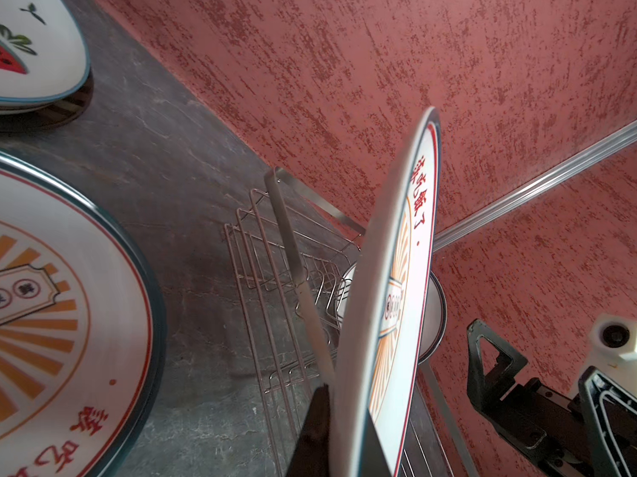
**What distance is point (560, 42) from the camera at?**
20.2 in

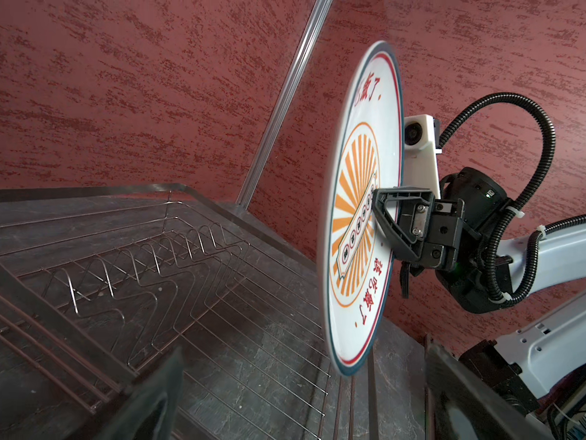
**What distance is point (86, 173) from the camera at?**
20.4 in

